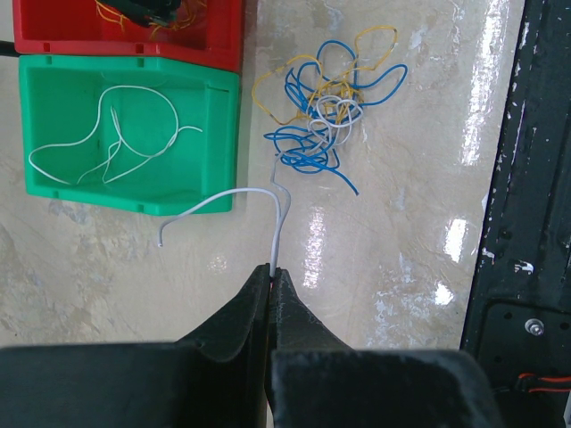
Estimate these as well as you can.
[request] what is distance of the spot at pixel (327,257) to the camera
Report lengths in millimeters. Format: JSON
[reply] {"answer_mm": 328}
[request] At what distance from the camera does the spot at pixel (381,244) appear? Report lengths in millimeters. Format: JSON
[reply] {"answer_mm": 312}
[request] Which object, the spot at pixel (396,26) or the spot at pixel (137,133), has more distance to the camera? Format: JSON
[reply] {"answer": "spot at pixel (137,133)"}
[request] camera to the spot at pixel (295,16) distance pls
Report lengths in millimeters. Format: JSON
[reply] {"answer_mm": 298}
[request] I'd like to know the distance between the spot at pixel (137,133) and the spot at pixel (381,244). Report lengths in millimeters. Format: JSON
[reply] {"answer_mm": 268}
